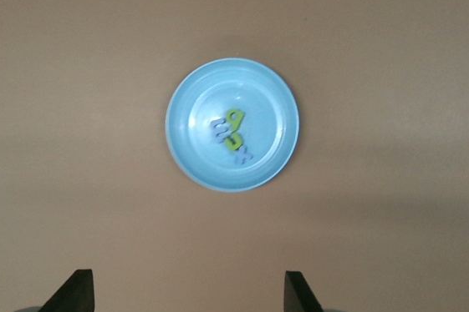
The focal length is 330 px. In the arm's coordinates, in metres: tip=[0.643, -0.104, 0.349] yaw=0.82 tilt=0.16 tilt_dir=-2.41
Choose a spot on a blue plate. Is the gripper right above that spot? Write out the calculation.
Blue plate: at (233, 117)
Spot straight below the gripper: (237, 191)
Offset right in the picture ≈ -0.005 m
Offset up in the picture ≈ 0.114 m
Picture right, in the arm's axes = (cos(yaw), sin(yaw)) = (cos(0.82), sin(0.82)) = (0.682, 0.731)
Picture up, in the arm's axes = (-sin(yaw), cos(yaw)) = (-0.731, 0.682)
Move = offset right × picture right + offset up × picture up = -0.005 × (0.682, 0.731) + 0.114 × (-0.731, 0.682) = (-0.087, 0.074) m
New position = tip + move = (0.643, -0.104) + (-0.087, 0.074) = (0.556, -0.030) m
Length of the move = √((-0.087)² + 0.074²) = 0.114 m
Lined up (within 0.02 m)? 0.114 ≥ 0.02, so no
